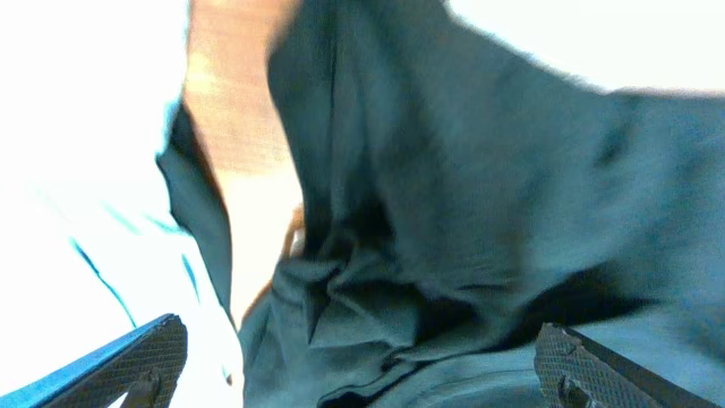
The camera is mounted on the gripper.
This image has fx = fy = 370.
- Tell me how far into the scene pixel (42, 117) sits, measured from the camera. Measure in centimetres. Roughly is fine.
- 14 cm
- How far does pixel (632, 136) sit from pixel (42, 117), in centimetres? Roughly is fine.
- 23 cm
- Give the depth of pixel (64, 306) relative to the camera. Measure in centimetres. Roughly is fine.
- 19 cm
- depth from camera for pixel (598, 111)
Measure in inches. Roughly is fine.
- 6 in
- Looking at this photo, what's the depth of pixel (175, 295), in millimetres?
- 196 mm
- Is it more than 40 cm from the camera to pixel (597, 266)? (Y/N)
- N
